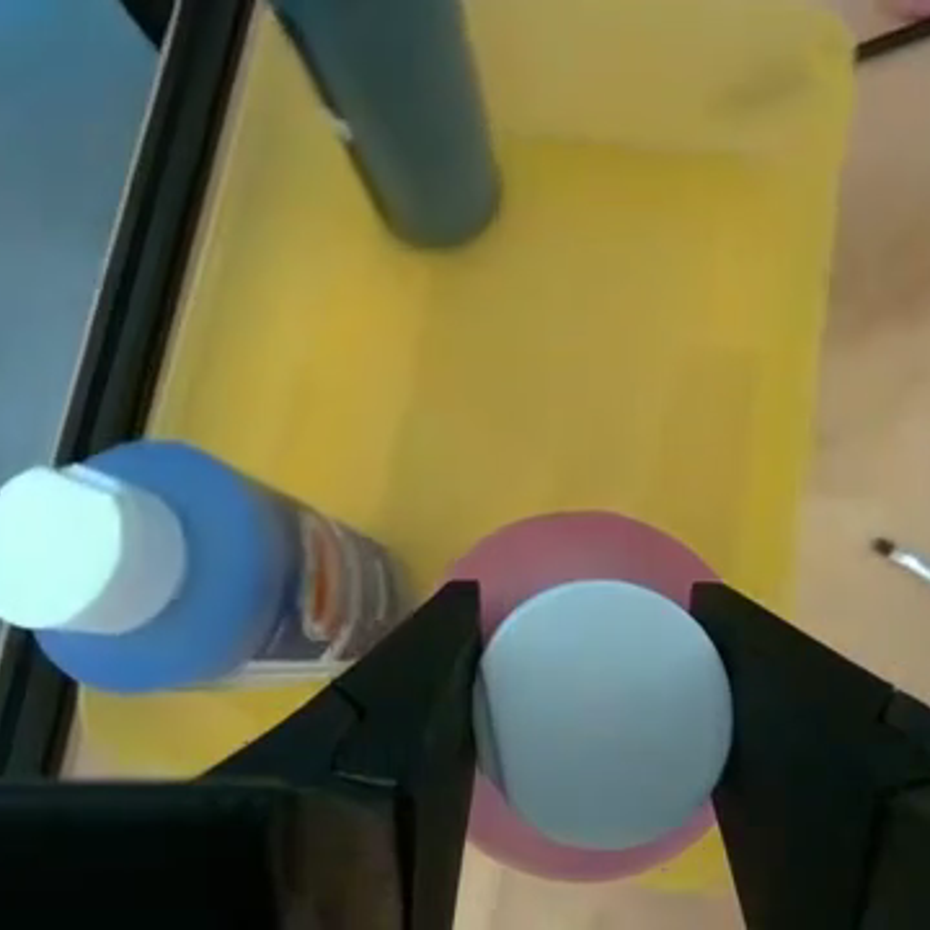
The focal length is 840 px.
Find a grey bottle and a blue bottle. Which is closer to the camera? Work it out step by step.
Grey bottle: pixel (406, 117), depth ≈ 24.4 cm
Blue bottle: pixel (125, 582), depth ≈ 14.0 cm
Compare the depths: 14.0 < 24.4
Closer: blue bottle
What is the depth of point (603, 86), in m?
0.327
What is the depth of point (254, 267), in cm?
32.9
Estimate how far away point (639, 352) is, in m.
0.303
